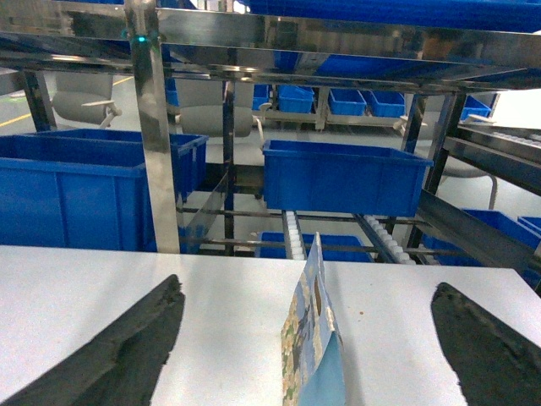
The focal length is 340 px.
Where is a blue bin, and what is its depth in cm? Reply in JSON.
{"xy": [313, 177], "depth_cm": 93.8}
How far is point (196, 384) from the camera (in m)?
0.358
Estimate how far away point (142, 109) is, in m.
0.445
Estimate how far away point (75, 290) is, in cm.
47.3
